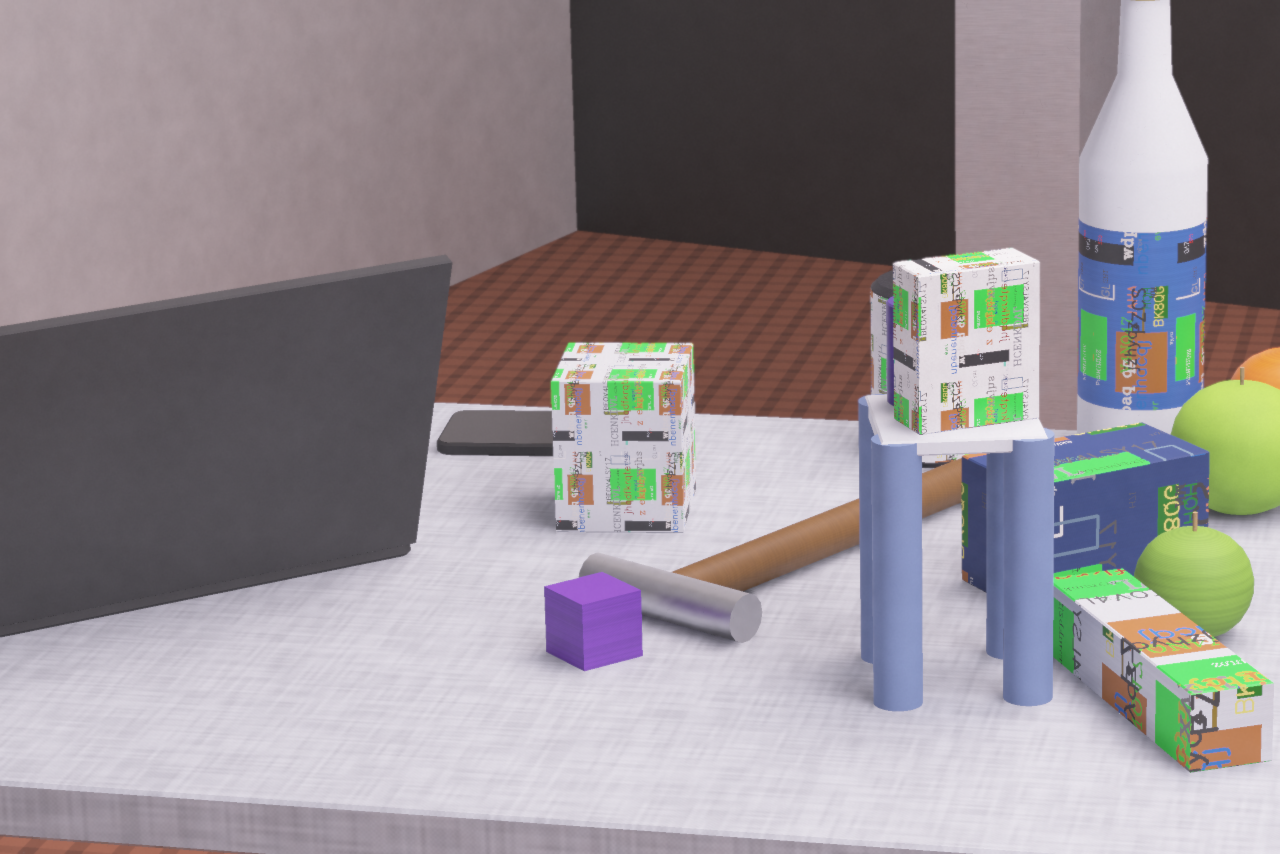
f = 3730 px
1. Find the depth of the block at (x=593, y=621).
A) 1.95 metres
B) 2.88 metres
A)
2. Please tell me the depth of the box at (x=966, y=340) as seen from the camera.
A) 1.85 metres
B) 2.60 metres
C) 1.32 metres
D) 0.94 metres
A)
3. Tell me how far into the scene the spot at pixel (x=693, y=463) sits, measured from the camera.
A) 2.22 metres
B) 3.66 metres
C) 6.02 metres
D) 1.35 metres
A)
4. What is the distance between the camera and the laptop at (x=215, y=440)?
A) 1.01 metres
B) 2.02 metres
B)
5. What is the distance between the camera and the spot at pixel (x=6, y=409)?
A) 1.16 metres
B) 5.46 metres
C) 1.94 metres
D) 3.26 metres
C)
